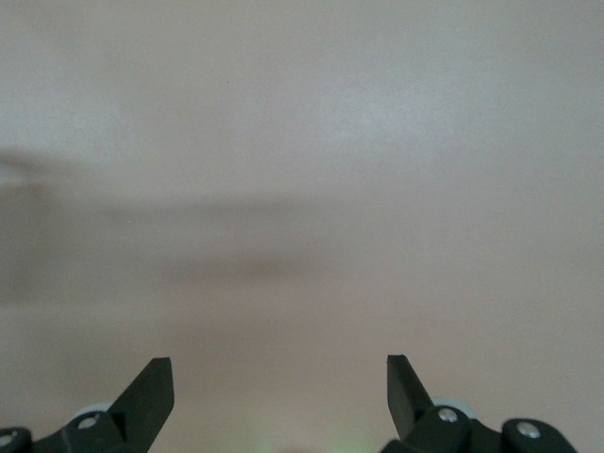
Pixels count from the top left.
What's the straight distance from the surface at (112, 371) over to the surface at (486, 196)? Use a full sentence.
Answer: The distance of the surface at (112, 371) from the surface at (486, 196) is about 71.0cm.
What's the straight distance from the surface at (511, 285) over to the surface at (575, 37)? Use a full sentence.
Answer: The distance of the surface at (511, 285) from the surface at (575, 37) is about 37.1cm.
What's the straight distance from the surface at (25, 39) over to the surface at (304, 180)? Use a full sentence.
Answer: The distance of the surface at (25, 39) from the surface at (304, 180) is about 47.3cm.
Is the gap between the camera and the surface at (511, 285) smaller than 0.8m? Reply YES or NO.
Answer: YES
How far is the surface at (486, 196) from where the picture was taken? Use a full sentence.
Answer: Seen from the camera, the surface at (486, 196) lies at a depth of 56.0cm.
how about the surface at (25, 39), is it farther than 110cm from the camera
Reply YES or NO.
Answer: NO
